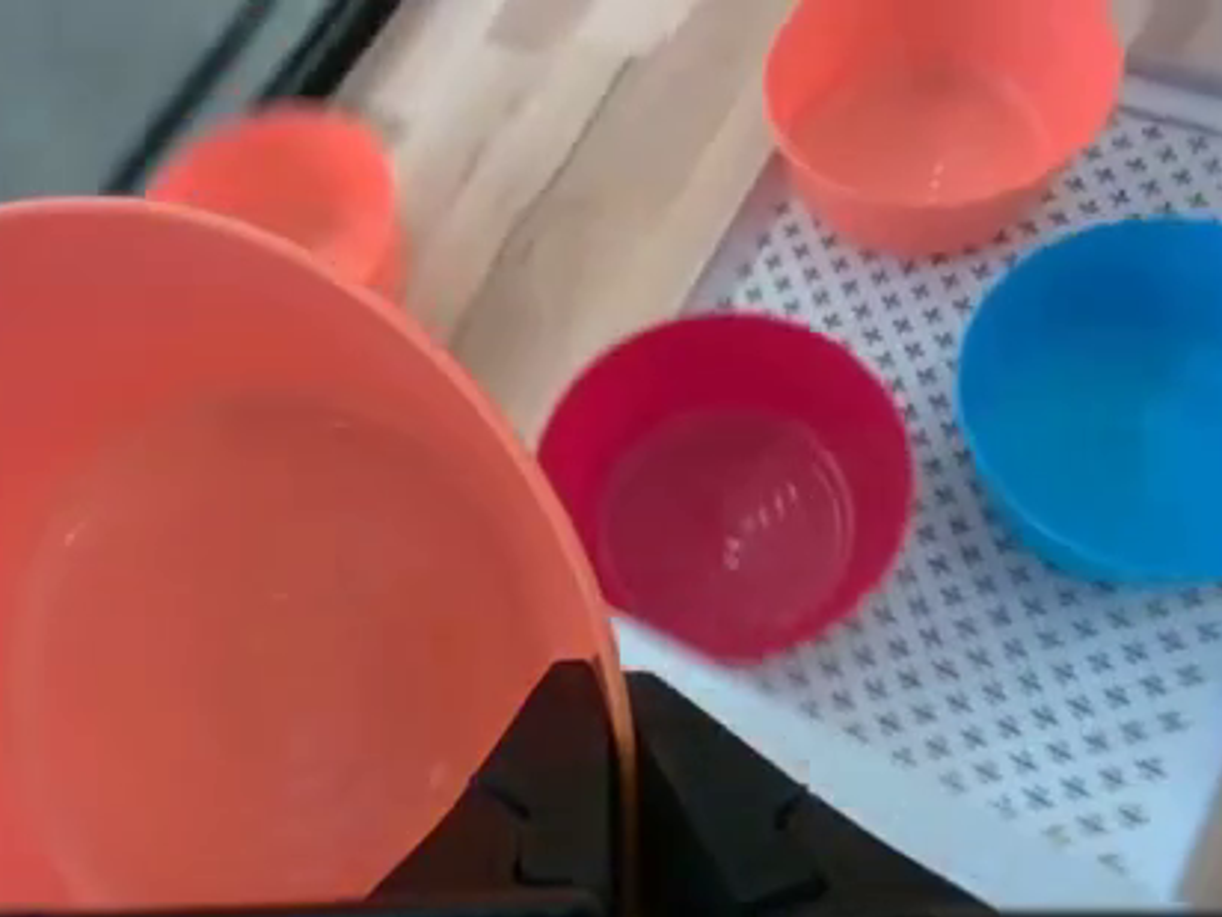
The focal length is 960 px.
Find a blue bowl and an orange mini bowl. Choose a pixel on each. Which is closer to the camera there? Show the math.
Blue bowl: pixel (1187, 396), depth ≈ 31.5 cm
Orange mini bowl: pixel (944, 99), depth ≈ 37.2 cm
Depths: 31.5 < 37.2
Answer: blue bowl
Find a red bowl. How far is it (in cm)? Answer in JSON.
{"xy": [725, 458], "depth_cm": 35.0}
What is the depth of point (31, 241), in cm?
10.7
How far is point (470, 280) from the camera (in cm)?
40.8
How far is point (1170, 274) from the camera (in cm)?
30.6
